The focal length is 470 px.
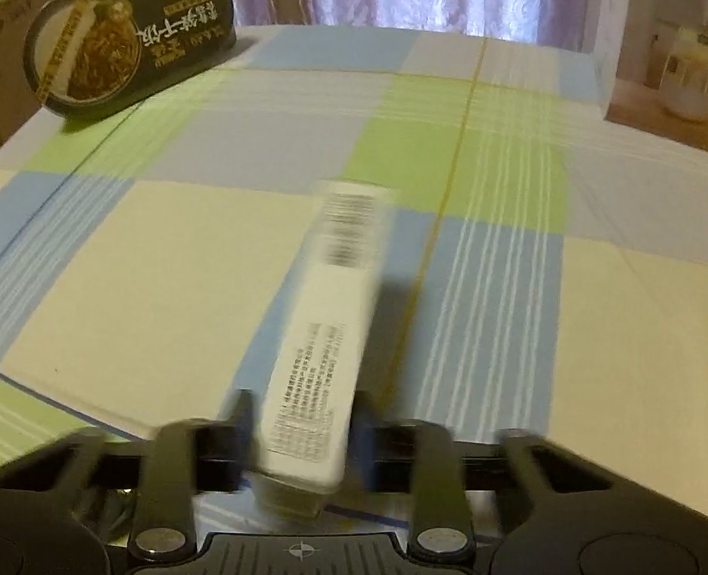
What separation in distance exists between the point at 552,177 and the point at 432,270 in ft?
0.392

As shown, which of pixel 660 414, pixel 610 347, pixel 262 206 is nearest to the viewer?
pixel 660 414

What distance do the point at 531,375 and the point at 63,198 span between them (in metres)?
0.339

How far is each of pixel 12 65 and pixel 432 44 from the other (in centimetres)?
93.3

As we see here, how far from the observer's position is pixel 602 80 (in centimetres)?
35.5

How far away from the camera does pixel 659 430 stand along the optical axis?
0.185m

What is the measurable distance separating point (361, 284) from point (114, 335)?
171mm

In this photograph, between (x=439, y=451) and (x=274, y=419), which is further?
(x=274, y=419)

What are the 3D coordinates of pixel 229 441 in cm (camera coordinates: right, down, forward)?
(-2.6, 3.3, 9.7)

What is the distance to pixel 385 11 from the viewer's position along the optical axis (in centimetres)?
120.2

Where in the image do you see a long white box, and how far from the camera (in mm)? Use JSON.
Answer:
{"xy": [335, 331], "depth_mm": 120}

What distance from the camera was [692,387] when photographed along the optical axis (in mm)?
195

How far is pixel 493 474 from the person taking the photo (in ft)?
0.282

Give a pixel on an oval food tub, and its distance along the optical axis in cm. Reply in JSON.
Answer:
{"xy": [129, 35], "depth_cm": 35.4}

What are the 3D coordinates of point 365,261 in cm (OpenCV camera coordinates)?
(0.3, -0.7, 13.5)

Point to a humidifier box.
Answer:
(688, 29)

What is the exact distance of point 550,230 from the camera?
0.870ft

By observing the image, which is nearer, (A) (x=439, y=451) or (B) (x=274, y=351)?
(A) (x=439, y=451)

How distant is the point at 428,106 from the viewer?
0.353m

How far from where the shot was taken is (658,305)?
0.227 meters
